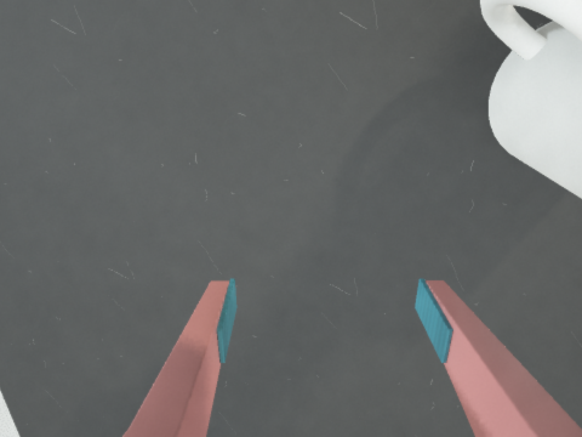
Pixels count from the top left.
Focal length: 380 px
Question: The surface at 22,426 is how far from the camera? [inches] No need to be exact. Format: JSON
Answer: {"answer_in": 14}

Question: Tell me if the surface at 580,393 is farther away than the surface at 494,63. Format: JSON
Answer: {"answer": true}

Question: What's the camera depth reading for the surface at 125,266? [inches] No need to be exact. Format: JSON
Answer: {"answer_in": 10}

Question: Camera-to-surface at 43,205 range? [inches] No need to be exact. Format: JSON
Answer: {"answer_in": 10}

Question: In terms of distance from the camera, does the surface at 9,324 exceed the surface at 266,154? Format: JSON
Answer: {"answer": true}

